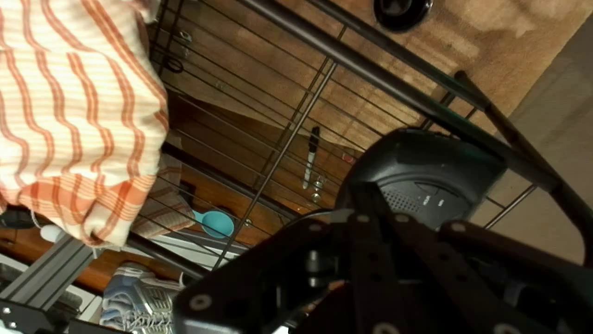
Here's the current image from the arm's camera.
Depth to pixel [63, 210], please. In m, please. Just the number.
0.329
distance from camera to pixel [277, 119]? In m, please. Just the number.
0.611
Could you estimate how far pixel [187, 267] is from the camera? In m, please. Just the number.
0.378
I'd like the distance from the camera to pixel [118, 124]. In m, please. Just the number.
0.282
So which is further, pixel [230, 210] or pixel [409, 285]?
pixel [230, 210]
